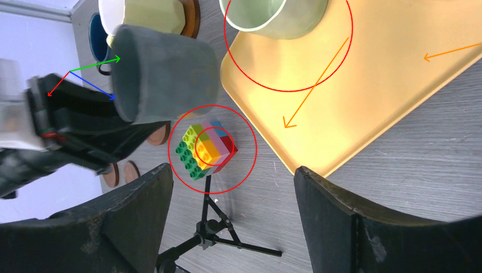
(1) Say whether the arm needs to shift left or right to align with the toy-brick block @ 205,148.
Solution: Left.
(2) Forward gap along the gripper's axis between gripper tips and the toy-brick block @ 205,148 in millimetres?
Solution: 140 mm.
